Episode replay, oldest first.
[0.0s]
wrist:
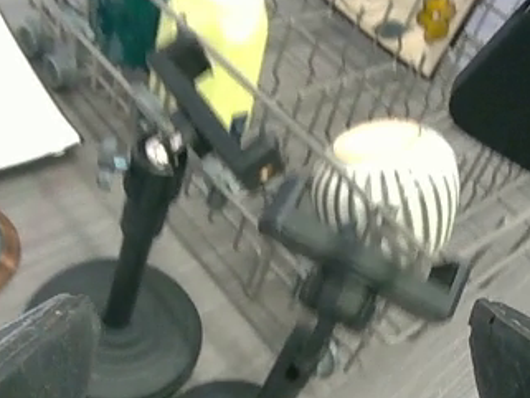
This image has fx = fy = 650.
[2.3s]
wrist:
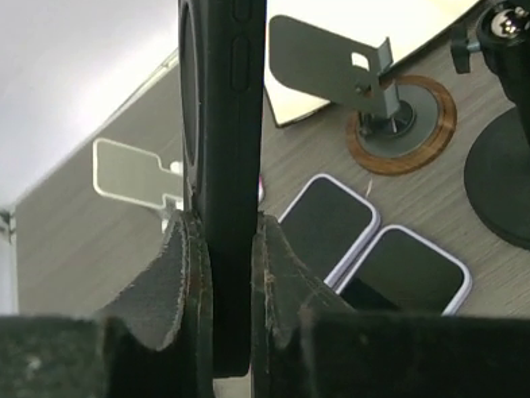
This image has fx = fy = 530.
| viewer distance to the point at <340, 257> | 41 cm. |
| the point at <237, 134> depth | 11 cm. |
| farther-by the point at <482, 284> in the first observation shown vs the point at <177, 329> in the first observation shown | 13 cm. |
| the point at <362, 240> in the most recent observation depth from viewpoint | 41 cm. |
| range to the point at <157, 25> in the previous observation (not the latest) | 51 cm. |
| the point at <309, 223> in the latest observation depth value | 44 cm. |
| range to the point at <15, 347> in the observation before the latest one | 11 cm. |
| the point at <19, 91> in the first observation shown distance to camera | 53 cm. |
